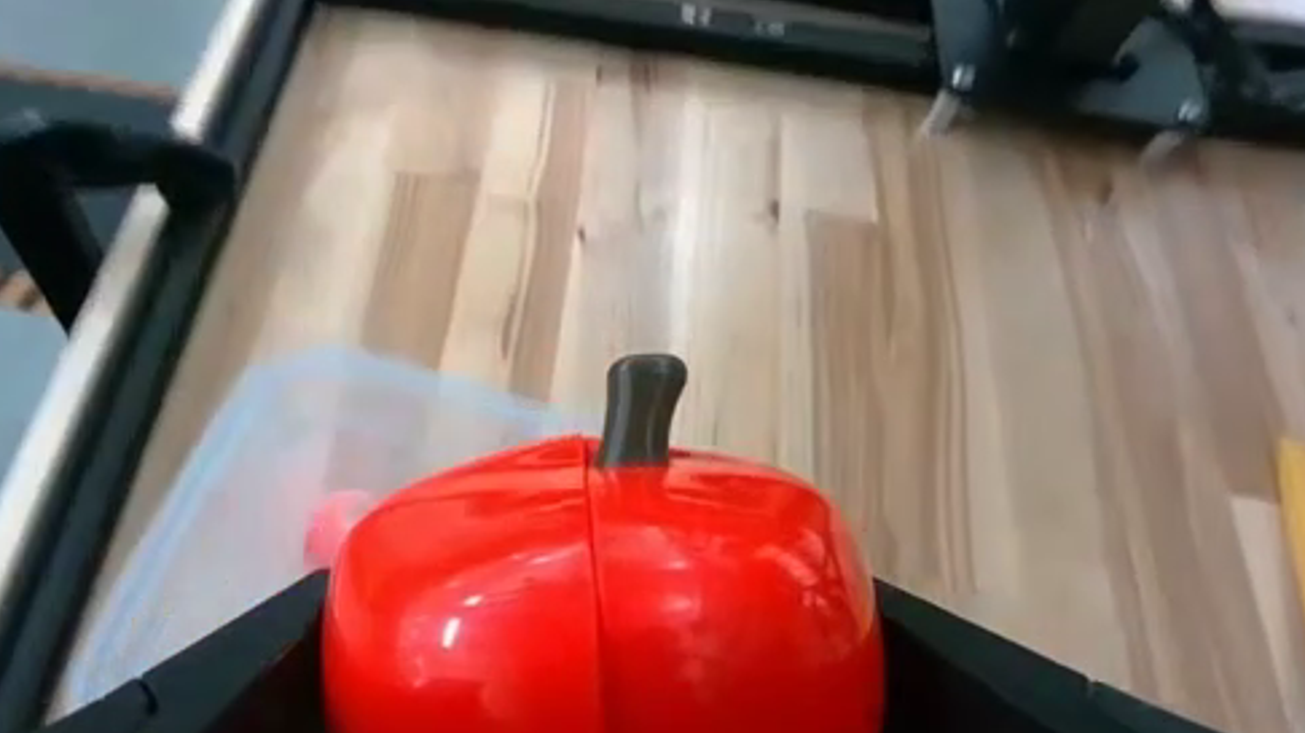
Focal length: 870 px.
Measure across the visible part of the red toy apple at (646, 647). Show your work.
Real size ≈ 5.1 cm
Opposite edges: (326, 647), (879, 647)
Size in the image = 879 − 326 = 553 px
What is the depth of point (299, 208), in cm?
36.8
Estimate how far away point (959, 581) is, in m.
0.310
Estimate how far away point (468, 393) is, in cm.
32.9
